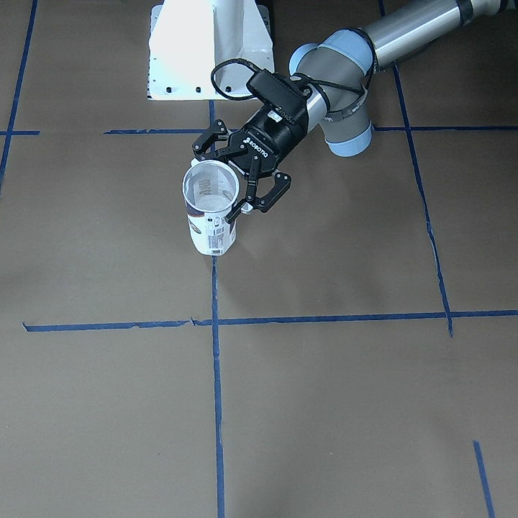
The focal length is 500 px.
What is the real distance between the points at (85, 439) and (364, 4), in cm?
109.8
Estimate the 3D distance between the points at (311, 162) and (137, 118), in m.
0.362
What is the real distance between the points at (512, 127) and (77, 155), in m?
0.887
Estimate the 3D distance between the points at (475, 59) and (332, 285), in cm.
66.3
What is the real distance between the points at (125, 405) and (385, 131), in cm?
72.3
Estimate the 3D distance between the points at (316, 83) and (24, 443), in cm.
68.0
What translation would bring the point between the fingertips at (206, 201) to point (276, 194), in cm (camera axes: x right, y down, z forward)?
9.8, -0.8, -0.8
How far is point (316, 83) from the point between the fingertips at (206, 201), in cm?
22.5
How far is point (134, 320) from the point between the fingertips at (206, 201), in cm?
26.1
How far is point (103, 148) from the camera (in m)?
0.967
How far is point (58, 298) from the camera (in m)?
0.841
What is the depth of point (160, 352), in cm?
81.0
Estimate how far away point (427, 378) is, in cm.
81.2
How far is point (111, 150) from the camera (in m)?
0.965
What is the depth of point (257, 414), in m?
0.777
